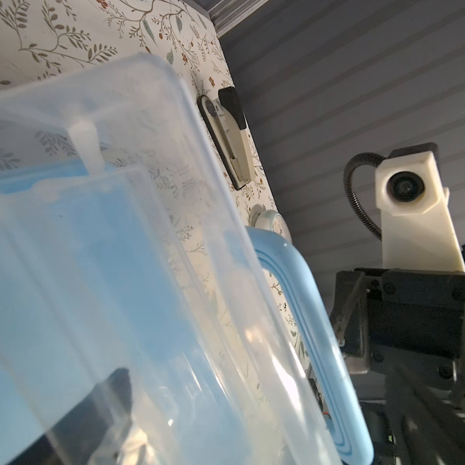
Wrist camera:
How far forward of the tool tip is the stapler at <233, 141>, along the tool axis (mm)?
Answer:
405 millimeters.
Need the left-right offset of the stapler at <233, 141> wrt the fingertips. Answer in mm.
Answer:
37 millimeters to the left.
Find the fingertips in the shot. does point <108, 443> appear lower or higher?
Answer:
Lower.
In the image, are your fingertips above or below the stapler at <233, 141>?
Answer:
Below.
